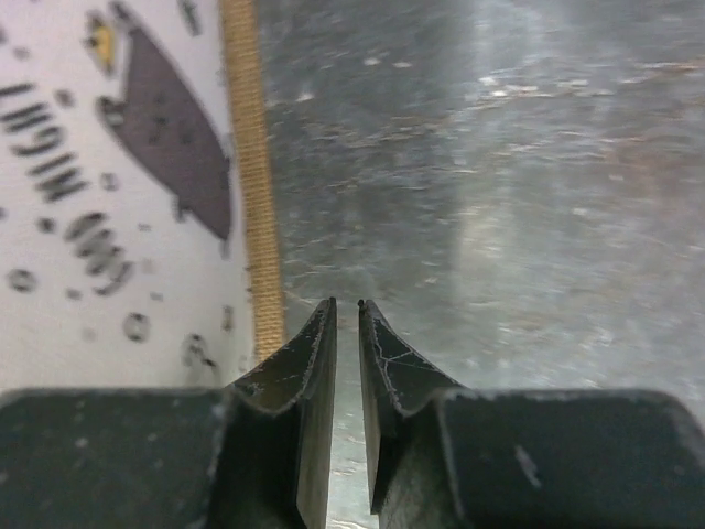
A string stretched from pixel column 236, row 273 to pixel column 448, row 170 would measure 3 inches.
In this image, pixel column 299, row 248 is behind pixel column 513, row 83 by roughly 1 inch.
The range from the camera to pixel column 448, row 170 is 6 inches.
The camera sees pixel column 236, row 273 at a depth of 6 inches.
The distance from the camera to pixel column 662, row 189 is 6 inches.
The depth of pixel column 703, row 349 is 6 inches.
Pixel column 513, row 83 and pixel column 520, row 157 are 1 inch apart.
